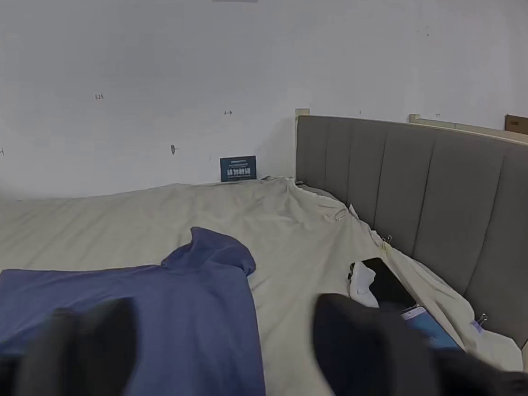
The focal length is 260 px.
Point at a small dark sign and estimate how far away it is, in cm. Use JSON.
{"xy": [238, 167], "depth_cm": 129.1}
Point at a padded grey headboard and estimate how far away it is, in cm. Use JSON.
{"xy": [448, 182], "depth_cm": 37.6}
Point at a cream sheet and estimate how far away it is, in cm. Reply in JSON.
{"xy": [312, 253], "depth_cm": 57.2}
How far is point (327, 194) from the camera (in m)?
0.834
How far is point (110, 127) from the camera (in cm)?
115.2
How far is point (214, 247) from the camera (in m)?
0.600
